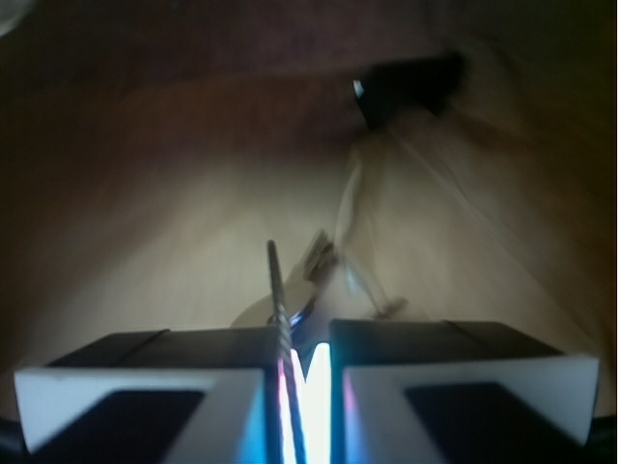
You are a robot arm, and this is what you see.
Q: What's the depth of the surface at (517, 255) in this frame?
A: 118 mm
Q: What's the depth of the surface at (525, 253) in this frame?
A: 117 mm
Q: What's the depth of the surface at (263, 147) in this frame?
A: 126 mm
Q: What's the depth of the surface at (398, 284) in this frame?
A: 116 mm
